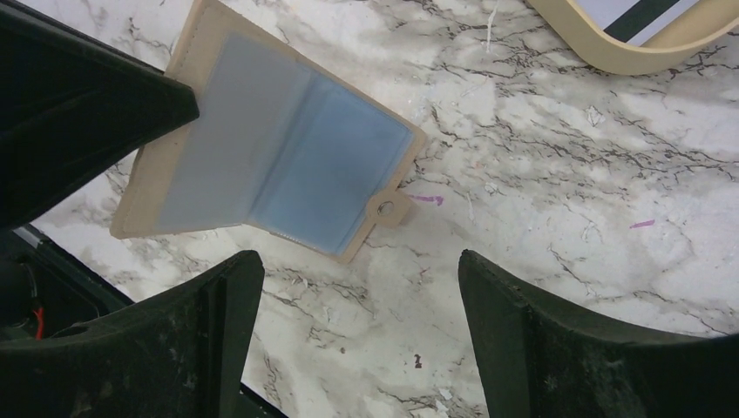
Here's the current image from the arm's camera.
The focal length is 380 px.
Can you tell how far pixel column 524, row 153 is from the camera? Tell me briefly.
Close to 22.5 centimeters.
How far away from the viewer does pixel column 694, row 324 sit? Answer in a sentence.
I'd estimate 20.0 centimeters.
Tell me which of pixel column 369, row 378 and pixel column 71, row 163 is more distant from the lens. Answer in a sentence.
Pixel column 369, row 378 is the more distant one.
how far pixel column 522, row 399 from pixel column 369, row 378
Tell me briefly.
Looks like 19.1 centimeters.
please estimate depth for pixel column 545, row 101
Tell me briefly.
About 22.1 centimeters from the camera.
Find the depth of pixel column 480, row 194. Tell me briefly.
Around 23.3 centimeters.
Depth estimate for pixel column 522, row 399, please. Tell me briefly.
8.7 centimeters, roughly.
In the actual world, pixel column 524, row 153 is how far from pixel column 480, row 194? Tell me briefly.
Just about 3.5 centimeters.
